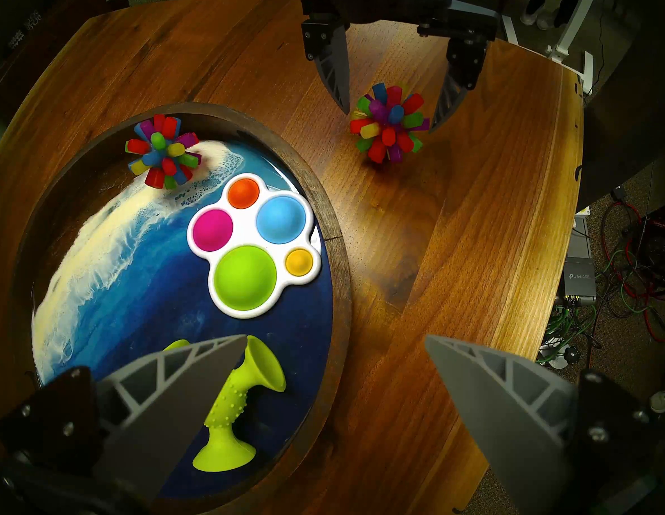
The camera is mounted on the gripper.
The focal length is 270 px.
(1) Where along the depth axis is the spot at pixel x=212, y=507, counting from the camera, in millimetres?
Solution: 181mm
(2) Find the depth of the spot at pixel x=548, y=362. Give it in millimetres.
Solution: 785mm
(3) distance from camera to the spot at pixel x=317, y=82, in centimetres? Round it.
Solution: 32cm
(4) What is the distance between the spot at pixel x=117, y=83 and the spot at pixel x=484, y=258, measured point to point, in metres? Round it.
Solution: 0.59m
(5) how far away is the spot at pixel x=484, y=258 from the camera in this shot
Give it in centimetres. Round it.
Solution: 25cm
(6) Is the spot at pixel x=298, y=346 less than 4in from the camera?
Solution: no
